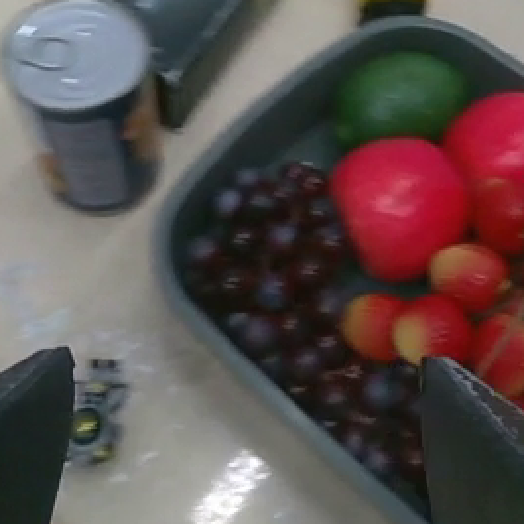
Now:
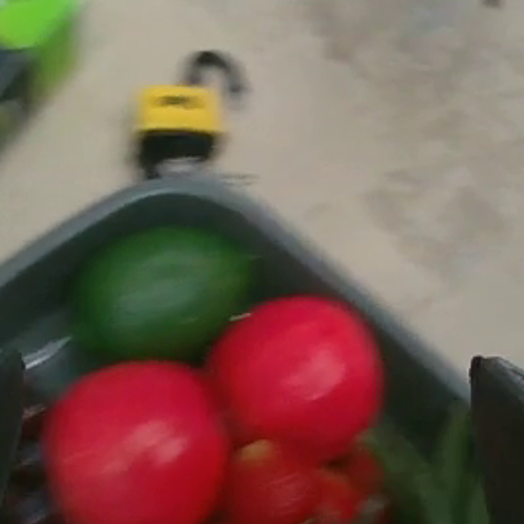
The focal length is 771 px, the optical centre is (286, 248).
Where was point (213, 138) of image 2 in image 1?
[421, 1]
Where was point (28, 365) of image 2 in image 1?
[300, 166]
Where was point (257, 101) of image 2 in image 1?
out of view
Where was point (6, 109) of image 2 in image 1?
out of view
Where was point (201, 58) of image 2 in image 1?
out of view
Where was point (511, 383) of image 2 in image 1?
on the gripper
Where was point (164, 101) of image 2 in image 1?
out of view
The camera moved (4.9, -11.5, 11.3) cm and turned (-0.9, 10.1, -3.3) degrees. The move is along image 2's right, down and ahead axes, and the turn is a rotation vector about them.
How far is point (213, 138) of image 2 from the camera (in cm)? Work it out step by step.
In image 1: (421, 1)
Lens distortion: small
With the camera's turn undone = (421, 1) rotated by (0.9, -10.1, 3.3) degrees = (298, -4)
Shift in y = -4 - 138 = -142 px
Pixels from centre = -4 - 248 = -252 px
Depth = (focal length × move down - pixels from centre × move ahead) / shift = (771 × (-11.5) - (-252) × 11.3) / (-142) = (-8866.5 - (-2847.6)) / (-142) = -6018.9 / (-142) = 42.4 cm
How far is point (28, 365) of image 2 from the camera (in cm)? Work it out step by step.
In image 1: (300, 166)
Lens distortion: small
With the camera's turn undone = (300, 166) rotated by (0.9, -10.1, 3.3) degrees = (168, 150)
Shift in y = 150 - 365 = -215 px
Pixels from centre = 150 - 248 = -98 px
Depth = (focal length × move down - pixels from centre × move ahead) / shift = (771 × (-11.5) - (-98) × 11.3) / (-215) = (-8866.5 - (-1107.4)) / (-215) = -7759.1 / (-215) = 36.1 cm
